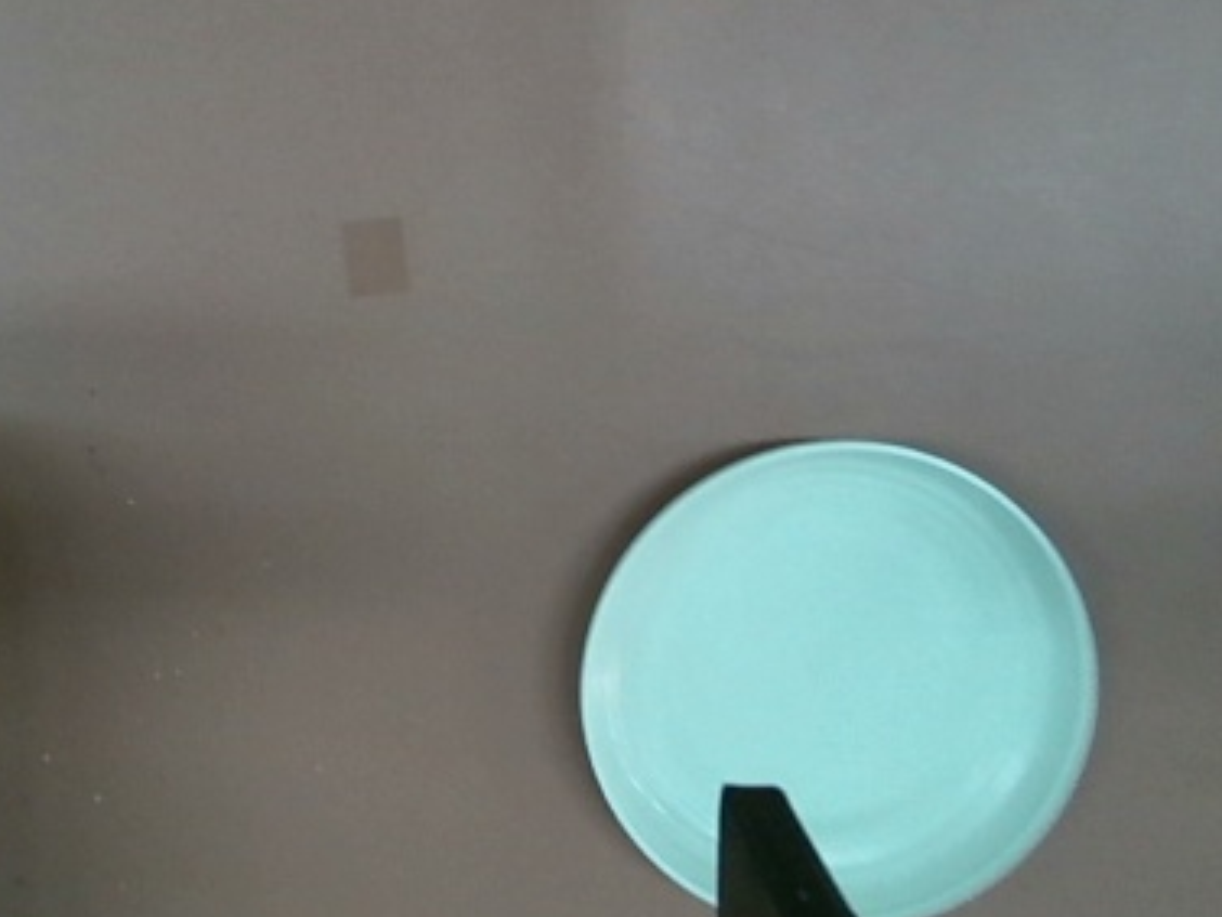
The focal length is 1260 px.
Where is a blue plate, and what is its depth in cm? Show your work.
Position in the image: (836, 622)
Edges: (590, 638), (1094, 720)
Size in pixels = √((1094 − 590)² + (720 − 638)²) = 511 px
Actual size ≈ 19.8 cm
Depth = focal length × actual size ÷ size in pixels = 1260 × 19.8 ÷ 511 = 48.8 cm
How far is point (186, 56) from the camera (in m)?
0.494
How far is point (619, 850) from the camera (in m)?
0.521
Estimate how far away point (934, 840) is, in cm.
50.4
